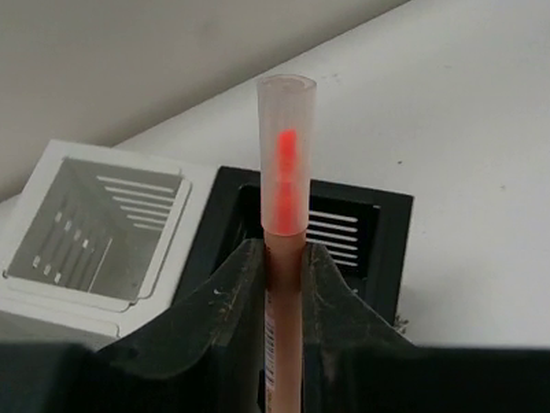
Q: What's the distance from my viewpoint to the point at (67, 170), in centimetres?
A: 31.7 centimetres
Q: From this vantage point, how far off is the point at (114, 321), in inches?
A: 10.4 inches
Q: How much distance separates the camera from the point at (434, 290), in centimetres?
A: 38.0 centimetres
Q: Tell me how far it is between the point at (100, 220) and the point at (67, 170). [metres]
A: 0.051 metres
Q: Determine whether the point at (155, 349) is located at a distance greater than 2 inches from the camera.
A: yes
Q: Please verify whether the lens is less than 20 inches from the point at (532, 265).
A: yes
